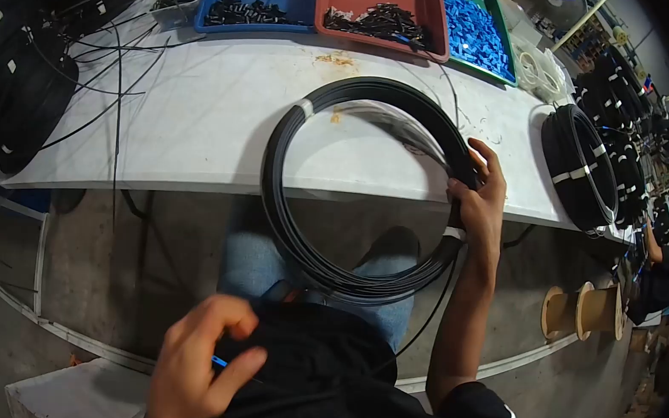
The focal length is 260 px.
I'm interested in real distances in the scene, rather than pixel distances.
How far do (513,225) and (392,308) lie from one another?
1.220 m

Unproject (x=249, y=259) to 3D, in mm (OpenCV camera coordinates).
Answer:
(-150, 89, 443)

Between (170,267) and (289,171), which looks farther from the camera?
(170,267)

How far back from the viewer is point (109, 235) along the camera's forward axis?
33.83 inches

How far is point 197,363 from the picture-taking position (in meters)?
0.149

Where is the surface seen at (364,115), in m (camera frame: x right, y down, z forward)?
(0.048, -0.142, 0.378)

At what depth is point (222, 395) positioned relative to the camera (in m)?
0.150

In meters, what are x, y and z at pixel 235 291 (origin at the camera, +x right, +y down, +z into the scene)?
(-0.173, 0.145, 0.420)

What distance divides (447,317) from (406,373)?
2.626 feet

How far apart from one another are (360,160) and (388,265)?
0.283 meters

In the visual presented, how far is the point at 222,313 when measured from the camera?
0.173 meters

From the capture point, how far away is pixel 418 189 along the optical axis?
14.04 inches

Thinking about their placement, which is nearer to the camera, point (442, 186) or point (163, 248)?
point (442, 186)

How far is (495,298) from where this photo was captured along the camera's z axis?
1120 millimetres

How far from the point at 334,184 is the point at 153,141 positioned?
27.2cm

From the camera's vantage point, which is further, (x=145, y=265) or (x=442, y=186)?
(x=145, y=265)

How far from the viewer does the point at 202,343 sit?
0.515ft

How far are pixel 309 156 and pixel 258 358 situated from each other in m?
0.252

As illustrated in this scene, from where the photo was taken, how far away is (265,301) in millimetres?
419

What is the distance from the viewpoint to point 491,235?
27.4 centimetres

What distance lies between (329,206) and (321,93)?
794mm
